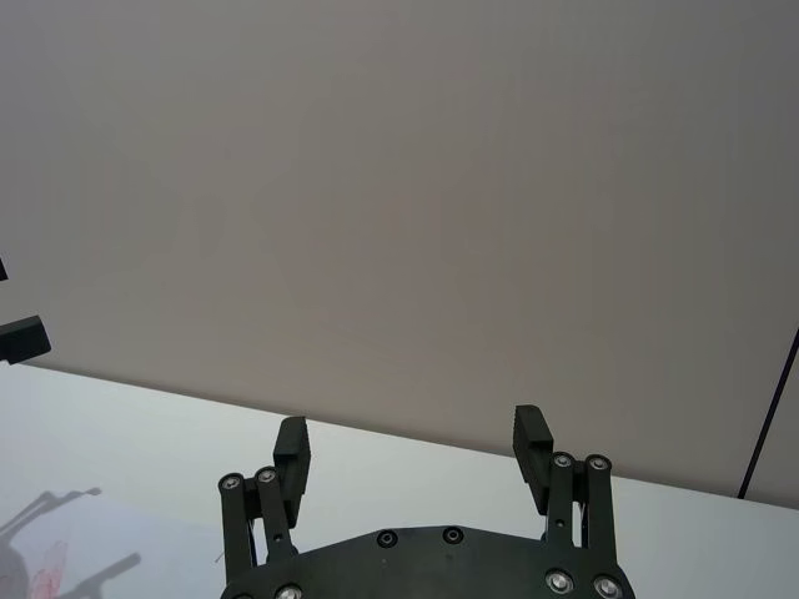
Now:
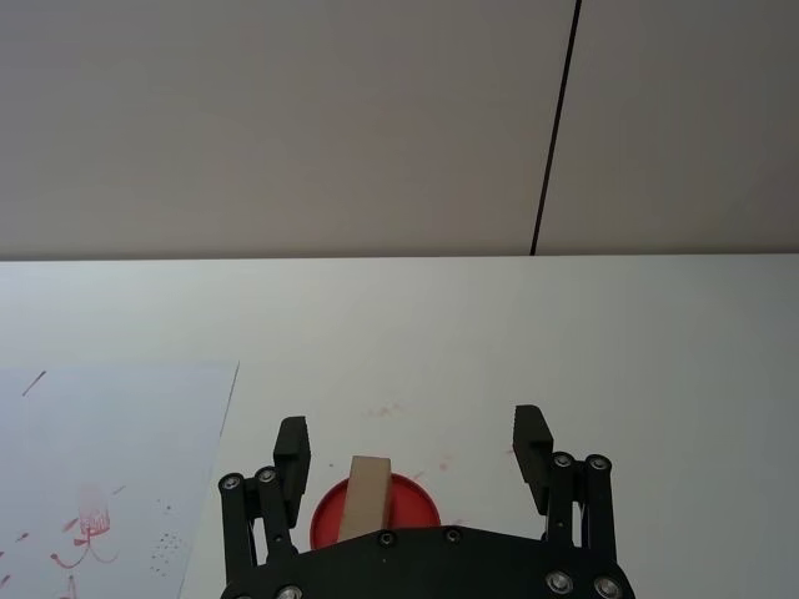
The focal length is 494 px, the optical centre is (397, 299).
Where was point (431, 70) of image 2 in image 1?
[646, 302]
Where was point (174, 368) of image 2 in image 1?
hidden
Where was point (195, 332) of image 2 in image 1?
[367, 519]
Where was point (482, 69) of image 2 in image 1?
[704, 307]
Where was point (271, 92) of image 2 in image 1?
[480, 302]
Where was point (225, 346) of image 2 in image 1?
hidden
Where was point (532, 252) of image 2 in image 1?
[740, 494]
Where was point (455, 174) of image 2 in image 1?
[656, 400]
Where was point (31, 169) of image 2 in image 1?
[259, 333]
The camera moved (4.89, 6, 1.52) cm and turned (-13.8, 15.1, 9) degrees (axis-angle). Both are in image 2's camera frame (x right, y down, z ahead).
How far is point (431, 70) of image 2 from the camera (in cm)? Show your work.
In image 1: (646, 302)
Lens distortion: small
With the camera's turn undone = (646, 302) rotated by (13.8, -15.1, -9) degrees = (493, 158)
Disparity in y = 158 - 70 = 88 px
Pixels from centre = 158 - 299 = -141 px
Depth = (focal length · move down - pixels from centre · move ahead) / disparity = (494 · 6 - (-141) · 1.52) / 88 = (2964 - (-214.32)) / 88 = 3178.32 / 88 = 36.1 cm
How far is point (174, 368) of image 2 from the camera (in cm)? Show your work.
In image 1: hidden, so can't triangulate
Estimated depth ≈ 34.6 cm
